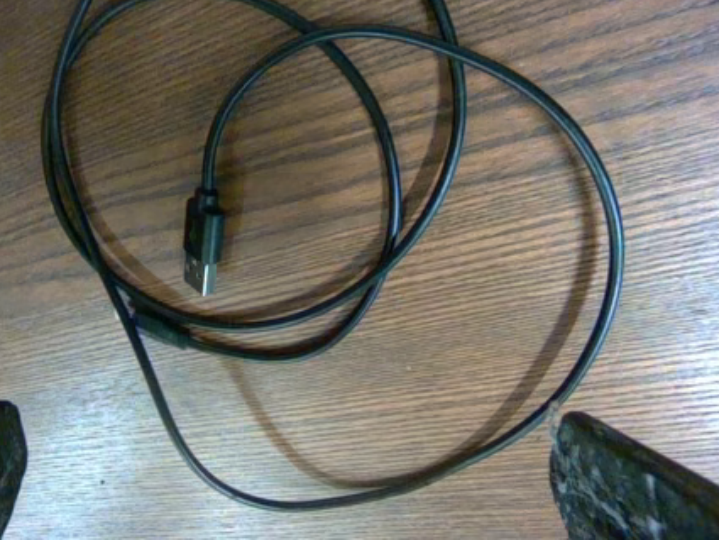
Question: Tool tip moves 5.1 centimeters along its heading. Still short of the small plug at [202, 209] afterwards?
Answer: yes

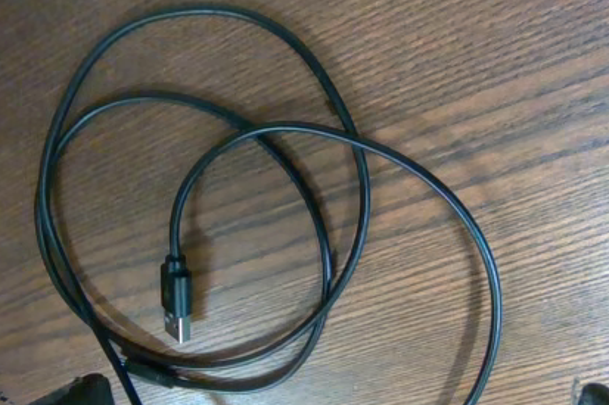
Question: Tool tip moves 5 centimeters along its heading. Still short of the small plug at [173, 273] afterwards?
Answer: yes

